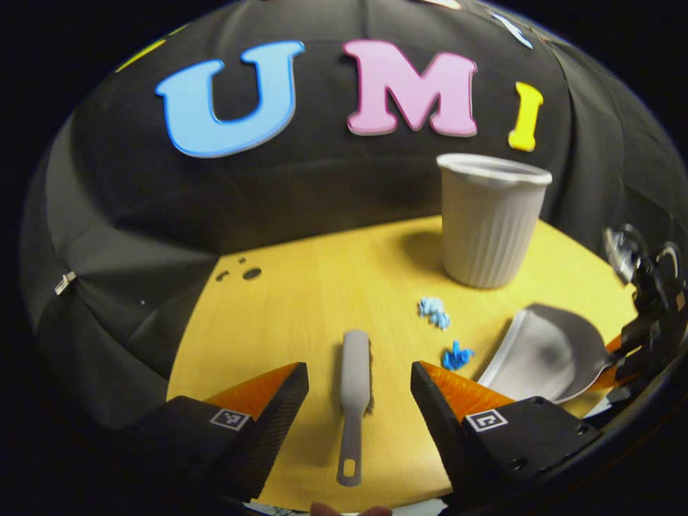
### Please report the distance between the lens and the spot at pixel [332, 246]. Round it. Reply in plain English.
64 cm, roughly.

### distance camera the spot at pixel [285, 380]
Round it. Reply in plain English.
That's 11 cm.

### Taking depth into account, what's the distance between the spot at pixel [524, 299] and the spot at pixel [332, 246]? Round it. Reply in plain English.
approx 51 cm

